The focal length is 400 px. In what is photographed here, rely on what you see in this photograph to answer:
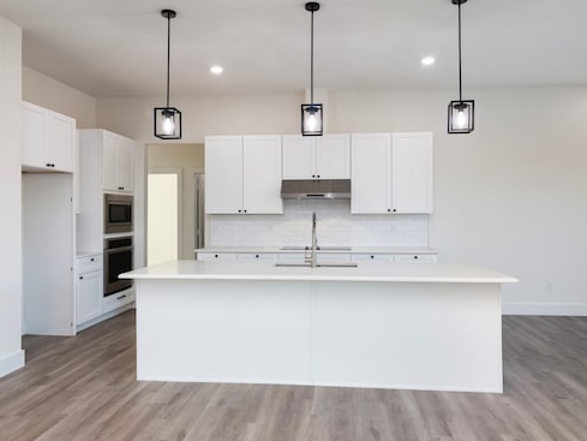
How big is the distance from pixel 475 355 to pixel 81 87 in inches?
215

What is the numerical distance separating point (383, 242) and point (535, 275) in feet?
6.67

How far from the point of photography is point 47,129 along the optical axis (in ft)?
13.5

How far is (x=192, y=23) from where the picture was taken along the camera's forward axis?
3.50 m

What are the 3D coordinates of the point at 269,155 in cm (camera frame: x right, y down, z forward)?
(-31, -84, 526)

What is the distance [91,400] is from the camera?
2.98 metres

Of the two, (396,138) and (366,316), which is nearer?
(366,316)

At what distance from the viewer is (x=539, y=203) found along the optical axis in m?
5.25

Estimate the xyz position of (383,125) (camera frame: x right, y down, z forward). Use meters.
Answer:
(1.22, -1.28, 5.42)

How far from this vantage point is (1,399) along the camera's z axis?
304cm

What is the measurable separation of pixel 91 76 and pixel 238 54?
1.98 m

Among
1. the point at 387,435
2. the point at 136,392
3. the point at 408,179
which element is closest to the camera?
the point at 387,435

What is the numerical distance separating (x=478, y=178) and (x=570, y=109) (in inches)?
58.4

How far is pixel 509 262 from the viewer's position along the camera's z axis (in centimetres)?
530

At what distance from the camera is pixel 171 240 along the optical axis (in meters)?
7.58

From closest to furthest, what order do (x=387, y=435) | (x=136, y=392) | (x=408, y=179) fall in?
(x=387, y=435)
(x=136, y=392)
(x=408, y=179)

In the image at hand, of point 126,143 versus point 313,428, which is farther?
point 126,143

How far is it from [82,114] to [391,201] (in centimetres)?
433

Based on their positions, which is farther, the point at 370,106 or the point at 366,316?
the point at 370,106

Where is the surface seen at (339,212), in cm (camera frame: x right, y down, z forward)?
(62, -12, 547)

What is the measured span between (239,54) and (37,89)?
8.19 ft

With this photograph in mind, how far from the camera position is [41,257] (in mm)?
4570

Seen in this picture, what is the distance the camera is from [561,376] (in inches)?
129
